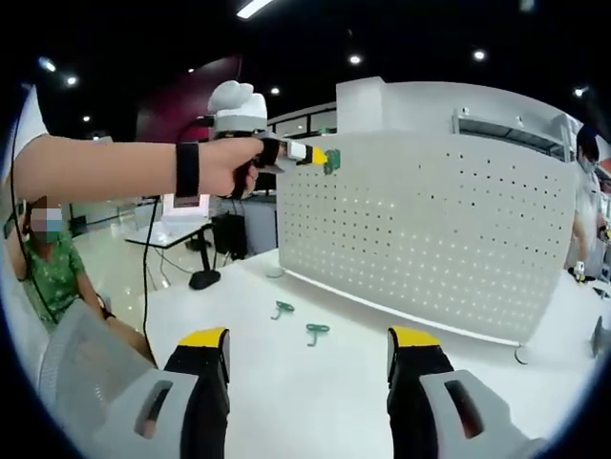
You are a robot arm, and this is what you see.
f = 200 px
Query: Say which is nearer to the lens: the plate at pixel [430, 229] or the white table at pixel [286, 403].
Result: The white table is closer.
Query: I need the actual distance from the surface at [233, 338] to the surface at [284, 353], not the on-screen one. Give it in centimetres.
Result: roughly 10.1 cm
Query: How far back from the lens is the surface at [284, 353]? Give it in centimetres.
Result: 30.0 cm, roughly.
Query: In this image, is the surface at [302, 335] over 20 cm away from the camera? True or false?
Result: True
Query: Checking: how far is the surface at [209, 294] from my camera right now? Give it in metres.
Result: Depth: 0.459 m.
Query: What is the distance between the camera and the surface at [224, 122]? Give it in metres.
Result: Somewhere near 0.192 m.
